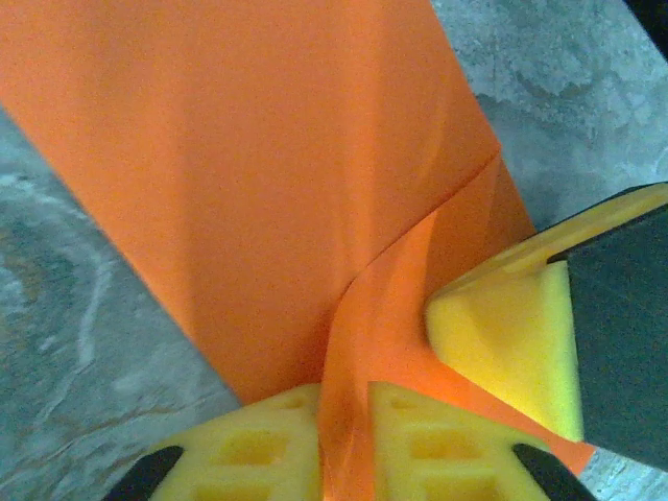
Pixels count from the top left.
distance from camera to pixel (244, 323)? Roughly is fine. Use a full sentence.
Pixel (244, 323) has a depth from the camera of 9 cm.

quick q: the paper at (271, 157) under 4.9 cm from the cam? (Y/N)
N

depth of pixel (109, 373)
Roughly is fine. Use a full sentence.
Pixel (109, 373) is at a depth of 7 cm.

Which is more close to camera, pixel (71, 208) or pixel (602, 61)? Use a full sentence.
Comparing pixel (71, 208) with pixel (602, 61), the nearer to the camera is pixel (71, 208).

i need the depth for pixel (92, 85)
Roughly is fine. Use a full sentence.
Relative to the camera, pixel (92, 85) sits at a depth of 7 cm.

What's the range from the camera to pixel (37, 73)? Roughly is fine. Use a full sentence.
The distance between the lens and pixel (37, 73) is 7 cm.

